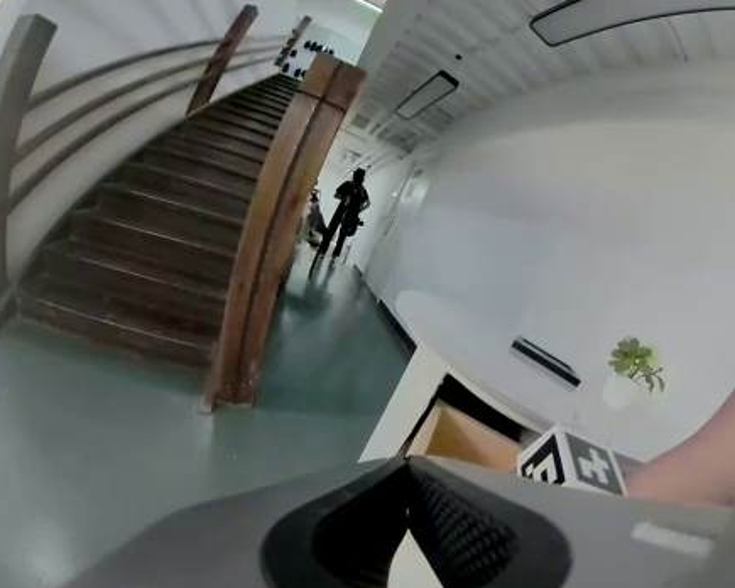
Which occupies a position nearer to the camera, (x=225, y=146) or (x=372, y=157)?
(x=225, y=146)

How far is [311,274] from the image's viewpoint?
3.372 m

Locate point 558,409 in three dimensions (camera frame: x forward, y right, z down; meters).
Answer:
(0.241, 0.236, 0.140)

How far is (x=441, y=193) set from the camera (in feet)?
8.625

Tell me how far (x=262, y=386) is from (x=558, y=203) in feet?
6.315

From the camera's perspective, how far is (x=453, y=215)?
2280mm

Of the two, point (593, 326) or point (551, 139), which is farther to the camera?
point (551, 139)

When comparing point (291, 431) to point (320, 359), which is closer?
point (291, 431)

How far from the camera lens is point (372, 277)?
12.498 ft

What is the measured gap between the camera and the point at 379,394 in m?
1.498

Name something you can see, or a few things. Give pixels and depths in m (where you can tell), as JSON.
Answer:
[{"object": "post", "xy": [279, 228], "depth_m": 0.819}, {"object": "wooden staircase", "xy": [161, 244]}]

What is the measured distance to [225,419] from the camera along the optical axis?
3.047ft

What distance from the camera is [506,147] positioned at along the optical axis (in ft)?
6.052

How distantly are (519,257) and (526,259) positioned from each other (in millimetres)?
56

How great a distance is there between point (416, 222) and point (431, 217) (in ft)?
1.106

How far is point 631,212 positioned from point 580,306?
0.535m

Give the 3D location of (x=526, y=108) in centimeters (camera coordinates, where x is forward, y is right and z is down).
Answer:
(172.2, 126.2, -164.3)

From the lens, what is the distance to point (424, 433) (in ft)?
1.176
